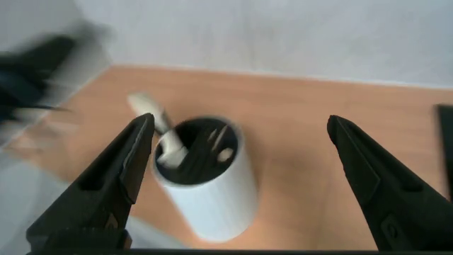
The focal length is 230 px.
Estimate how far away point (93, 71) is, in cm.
110.9
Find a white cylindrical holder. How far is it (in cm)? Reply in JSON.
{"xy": [216, 202], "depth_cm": 35.5}
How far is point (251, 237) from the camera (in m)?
0.459
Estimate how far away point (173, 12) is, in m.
0.832
